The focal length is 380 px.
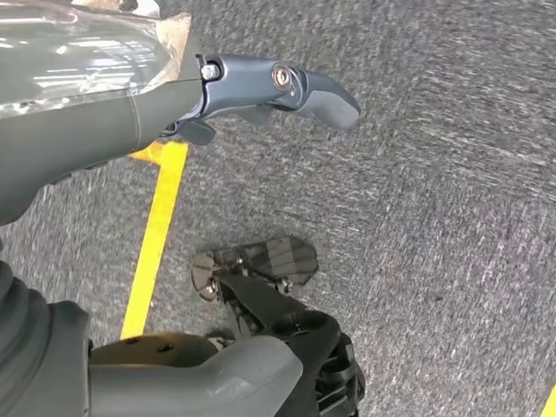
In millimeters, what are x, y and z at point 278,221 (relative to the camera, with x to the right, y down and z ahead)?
(0, 27, 793)

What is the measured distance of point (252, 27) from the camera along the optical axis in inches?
29.08

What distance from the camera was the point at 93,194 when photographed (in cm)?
81.9

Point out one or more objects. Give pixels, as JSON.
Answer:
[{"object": "dark grey carpet floor", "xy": [459, 174]}]

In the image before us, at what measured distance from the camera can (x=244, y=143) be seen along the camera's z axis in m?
0.777

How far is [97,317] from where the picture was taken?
87.6 cm

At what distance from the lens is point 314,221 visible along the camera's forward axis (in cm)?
78.6

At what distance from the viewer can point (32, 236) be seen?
2.783 feet

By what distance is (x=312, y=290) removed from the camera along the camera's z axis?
804 millimetres

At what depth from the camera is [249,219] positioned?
2.621 ft
